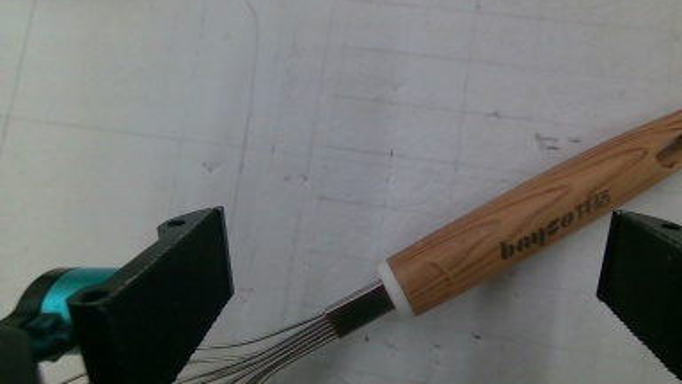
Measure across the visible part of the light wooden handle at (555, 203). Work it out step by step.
Actual size ≈ 1.9 cm
Edges: (539, 175), (571, 231)
Size in pixels = sqrt((571 - 539)^2 + (231 - 175)^2) = 64 px
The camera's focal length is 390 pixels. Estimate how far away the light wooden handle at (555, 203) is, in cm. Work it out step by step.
Depth = focal length * actual size / size in pixels = 390 * 1.9 / 64 = 11.6 cm
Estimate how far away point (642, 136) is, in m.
0.12
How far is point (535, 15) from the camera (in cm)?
14.1
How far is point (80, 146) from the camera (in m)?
0.14
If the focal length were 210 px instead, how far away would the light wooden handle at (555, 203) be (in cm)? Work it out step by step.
Depth = focal length * actual size / size in pixels = 210 * 1.9 / 64 = 6.2 cm
